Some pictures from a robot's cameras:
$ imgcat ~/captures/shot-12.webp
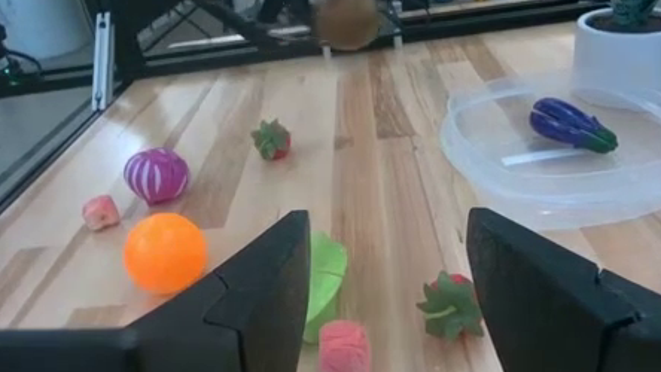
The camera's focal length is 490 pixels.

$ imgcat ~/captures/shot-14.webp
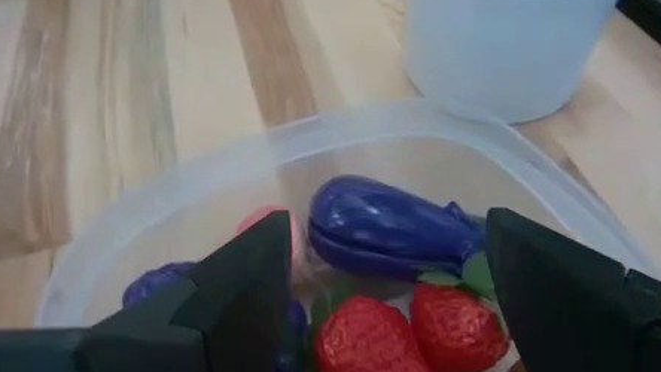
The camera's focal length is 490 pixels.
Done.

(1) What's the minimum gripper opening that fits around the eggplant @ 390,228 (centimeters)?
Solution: ~2.9 centimeters
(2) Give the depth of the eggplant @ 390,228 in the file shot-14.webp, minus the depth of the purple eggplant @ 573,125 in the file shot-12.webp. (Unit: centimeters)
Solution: -23.6 centimeters
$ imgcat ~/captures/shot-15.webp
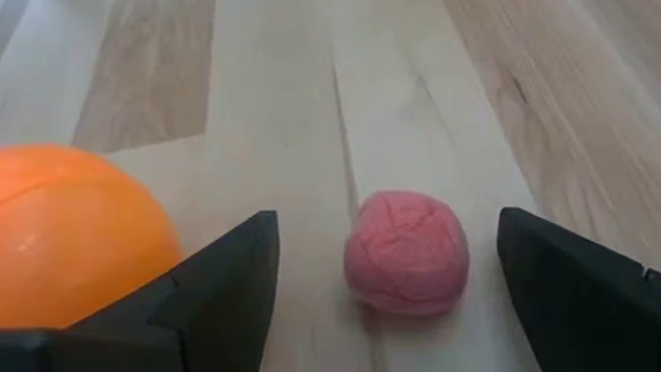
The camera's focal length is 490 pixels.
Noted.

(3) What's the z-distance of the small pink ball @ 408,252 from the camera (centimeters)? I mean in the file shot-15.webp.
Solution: ~9.3 centimeters
